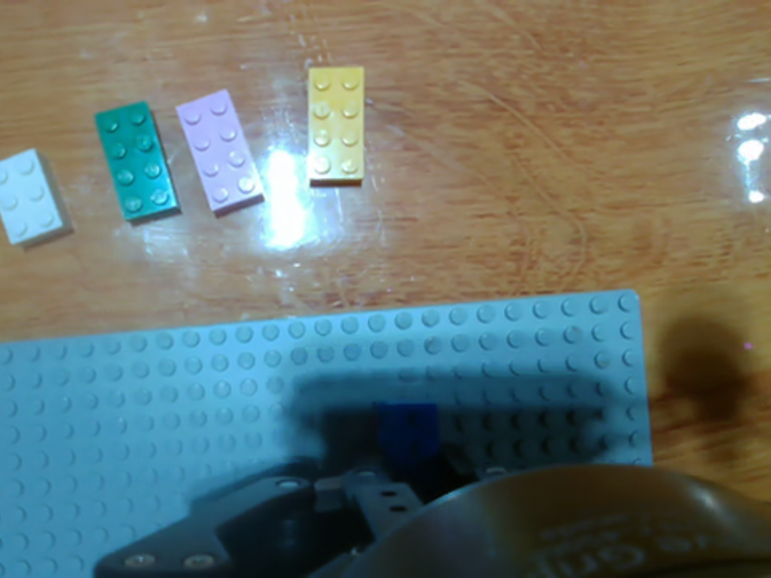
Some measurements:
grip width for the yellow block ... 0.015 m
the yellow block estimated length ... 0.032 m
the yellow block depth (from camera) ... 0.203 m
